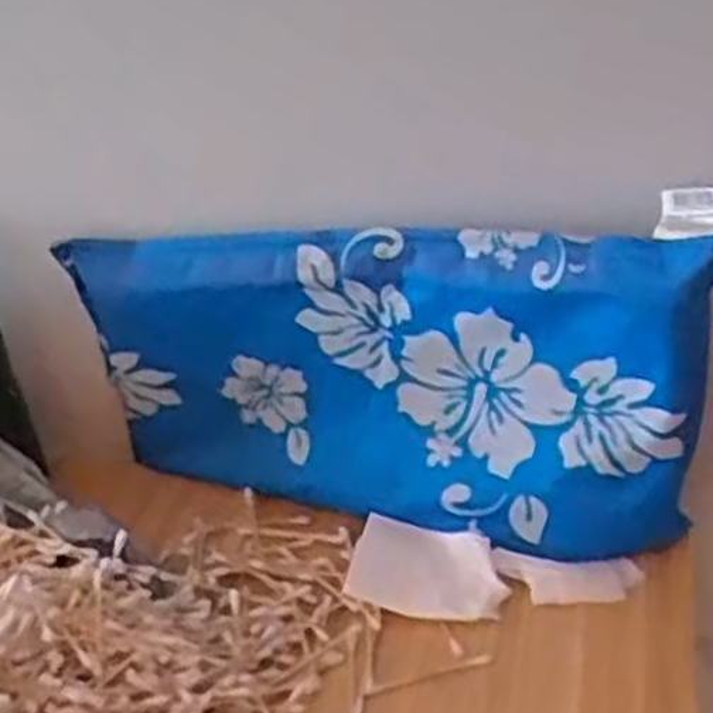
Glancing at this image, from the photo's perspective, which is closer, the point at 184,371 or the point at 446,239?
the point at 446,239

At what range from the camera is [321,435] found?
2.113 feet

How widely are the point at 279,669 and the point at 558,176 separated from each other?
0.30 metres

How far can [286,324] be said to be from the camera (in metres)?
0.62

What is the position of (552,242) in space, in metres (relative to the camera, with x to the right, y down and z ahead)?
(0.098, -0.057, 0.535)

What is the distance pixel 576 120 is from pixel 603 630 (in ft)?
0.86

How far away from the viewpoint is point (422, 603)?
0.58 m

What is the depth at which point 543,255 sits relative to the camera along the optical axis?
0.54m

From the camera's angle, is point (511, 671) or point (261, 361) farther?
point (261, 361)

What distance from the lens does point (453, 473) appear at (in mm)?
610

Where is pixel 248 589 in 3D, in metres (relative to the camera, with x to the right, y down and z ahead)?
(-0.062, 0.132, 0.612)

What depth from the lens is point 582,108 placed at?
0.50 meters

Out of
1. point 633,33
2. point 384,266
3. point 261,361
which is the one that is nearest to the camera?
point 633,33

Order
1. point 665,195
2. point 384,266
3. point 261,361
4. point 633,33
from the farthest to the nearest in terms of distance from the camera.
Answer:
point 261,361, point 384,266, point 665,195, point 633,33

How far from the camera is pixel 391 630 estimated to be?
57.8 cm

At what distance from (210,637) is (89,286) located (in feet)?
0.72

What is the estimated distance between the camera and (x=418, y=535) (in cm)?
61.5

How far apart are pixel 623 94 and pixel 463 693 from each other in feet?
0.99

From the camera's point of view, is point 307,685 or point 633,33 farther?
point 307,685

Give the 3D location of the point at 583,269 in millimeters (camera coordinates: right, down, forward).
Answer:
(112, -43, 527)

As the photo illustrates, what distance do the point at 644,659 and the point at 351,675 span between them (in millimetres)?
150

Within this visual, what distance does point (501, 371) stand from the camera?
582 millimetres

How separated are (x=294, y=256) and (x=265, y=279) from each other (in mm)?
23
